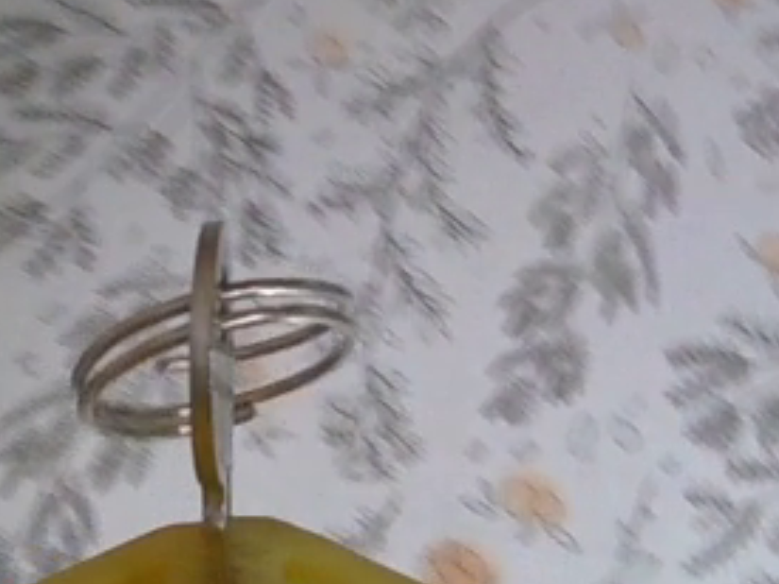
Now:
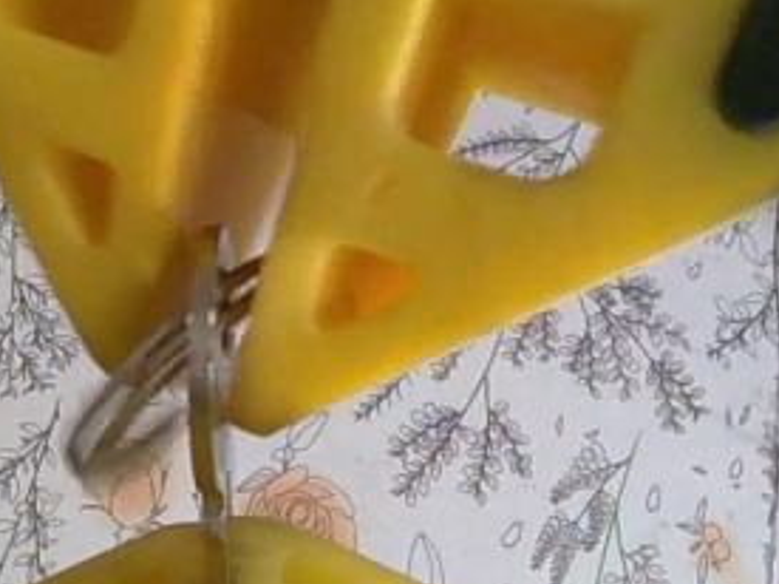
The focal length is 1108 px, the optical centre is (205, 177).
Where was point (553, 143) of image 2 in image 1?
out of view
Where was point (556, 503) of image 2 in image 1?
out of view
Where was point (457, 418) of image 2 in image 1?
out of view
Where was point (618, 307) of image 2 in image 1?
out of view
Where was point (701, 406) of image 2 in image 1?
out of view
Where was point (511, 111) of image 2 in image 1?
out of view
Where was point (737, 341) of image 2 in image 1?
out of view
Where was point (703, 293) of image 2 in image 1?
out of view
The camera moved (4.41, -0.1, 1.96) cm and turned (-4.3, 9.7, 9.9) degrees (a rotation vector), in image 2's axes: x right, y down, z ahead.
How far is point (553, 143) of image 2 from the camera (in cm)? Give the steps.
Match in image 1: out of view, so can't triangulate
Depth ≈ 29.3 cm
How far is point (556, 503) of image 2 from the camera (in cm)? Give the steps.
Match in image 1: out of view, so can't triangulate
Depth ≈ 25.6 cm
